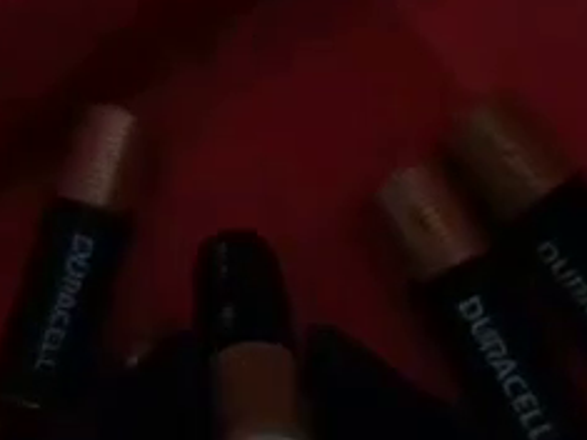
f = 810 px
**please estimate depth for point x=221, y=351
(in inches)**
I'd say 4.0 inches.

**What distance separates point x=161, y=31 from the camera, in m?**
Roughly 0.132 metres from the viewpoint.

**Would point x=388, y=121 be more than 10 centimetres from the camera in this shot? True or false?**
true

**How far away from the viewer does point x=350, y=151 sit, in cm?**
Roughly 13.4 centimetres.

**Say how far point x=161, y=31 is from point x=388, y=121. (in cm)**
Around 4.0 centimetres.

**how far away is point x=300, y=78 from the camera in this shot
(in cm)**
I'd say 13.8 centimetres.

